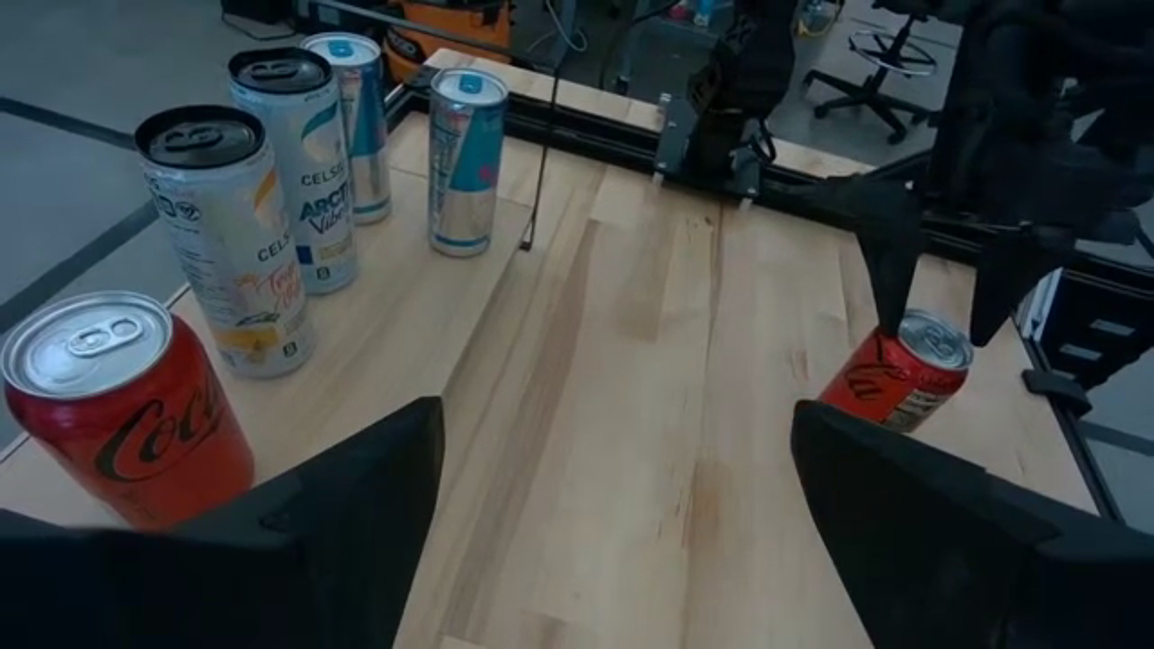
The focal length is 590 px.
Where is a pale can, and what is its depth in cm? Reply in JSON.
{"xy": [471, 92], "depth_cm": 39.0}
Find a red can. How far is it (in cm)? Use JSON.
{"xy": [114, 393], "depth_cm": 21.5}
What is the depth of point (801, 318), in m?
0.57
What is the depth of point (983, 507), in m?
0.07
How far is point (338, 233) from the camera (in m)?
0.39
